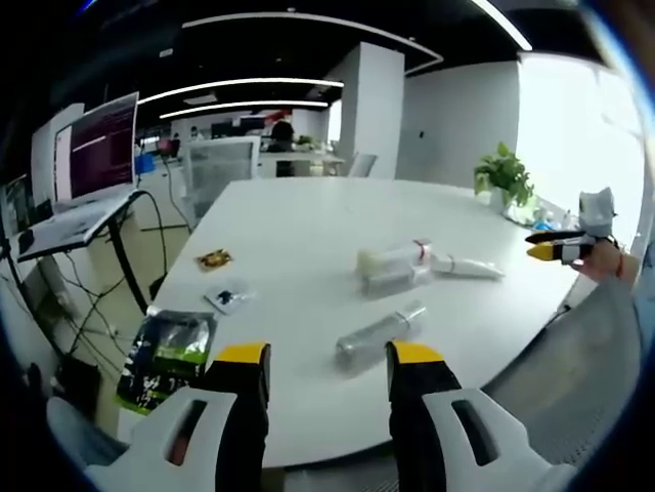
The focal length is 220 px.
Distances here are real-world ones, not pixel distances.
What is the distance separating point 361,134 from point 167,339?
3154 mm

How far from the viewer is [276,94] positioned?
4586 mm

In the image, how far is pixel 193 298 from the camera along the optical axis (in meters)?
0.267

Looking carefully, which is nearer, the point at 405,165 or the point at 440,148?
the point at 440,148

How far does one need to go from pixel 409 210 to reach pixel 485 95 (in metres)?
2.895

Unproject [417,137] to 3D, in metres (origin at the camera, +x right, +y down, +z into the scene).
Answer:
(1.531, -1.935, 3.345)

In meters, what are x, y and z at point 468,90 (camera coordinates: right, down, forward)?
(2.020, -2.292, 2.113)

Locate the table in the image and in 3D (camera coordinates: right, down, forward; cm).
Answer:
(298,220), at (-8.7, -6.5, 55.9)

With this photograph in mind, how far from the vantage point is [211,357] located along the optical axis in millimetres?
190

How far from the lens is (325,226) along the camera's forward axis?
536mm

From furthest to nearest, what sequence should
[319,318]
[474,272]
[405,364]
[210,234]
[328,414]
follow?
[210,234], [474,272], [319,318], [328,414], [405,364]

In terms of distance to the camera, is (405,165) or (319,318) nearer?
(319,318)

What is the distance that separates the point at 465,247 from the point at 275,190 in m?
0.721

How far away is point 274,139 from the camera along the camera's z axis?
12.849ft

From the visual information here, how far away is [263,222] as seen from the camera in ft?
1.749

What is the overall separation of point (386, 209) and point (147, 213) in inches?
110.93

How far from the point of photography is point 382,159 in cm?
304.9

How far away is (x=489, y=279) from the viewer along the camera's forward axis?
0.350m
